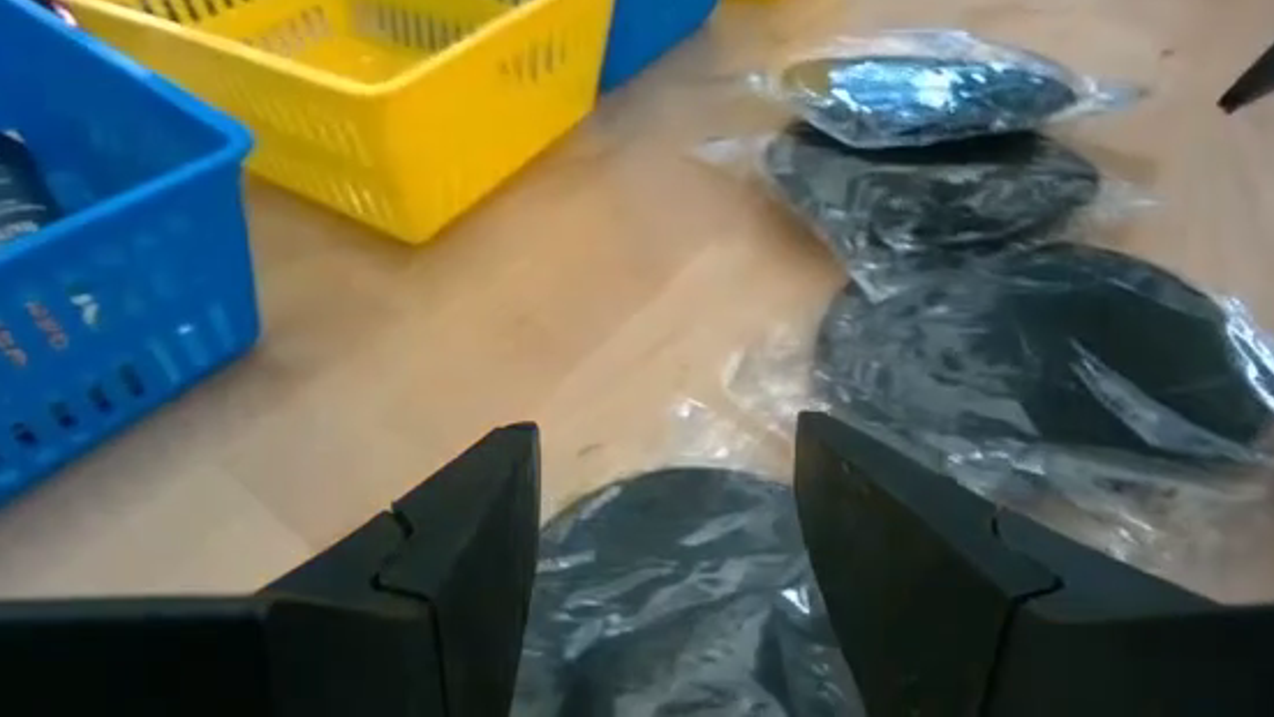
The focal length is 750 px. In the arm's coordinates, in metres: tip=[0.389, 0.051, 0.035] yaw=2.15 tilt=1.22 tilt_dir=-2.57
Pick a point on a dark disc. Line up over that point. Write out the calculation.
Dark disc: at (1057, 348)
Going straight down, the gripper lands at: (646, 575)
Error right in the image: about 0.092 m
Error up in the image: about 0.049 m
Image right, in the arm's axes = (cos(yaw), sin(yaw)) = (cos(2.15), sin(2.15)) = (-0.547, 0.837)
Image up, in the arm's axes = (-sin(yaw), cos(yaw)) = (-0.837, -0.547)
Move = error right * image right + error up * image up = 0.092 * (-0.547, 0.837) + 0.049 * (-0.837, -0.547) = (-0.091, 0.050) m
Goal = tip + move = (0.389, 0.051) + (-0.091, 0.050) = (0.298, 0.101) m
Length of the move = sqrt((-0.091)^2 + 0.050^2) = 0.104 m
Lined up already (within 0.02 m)? 0.104 >= 0.02, so no
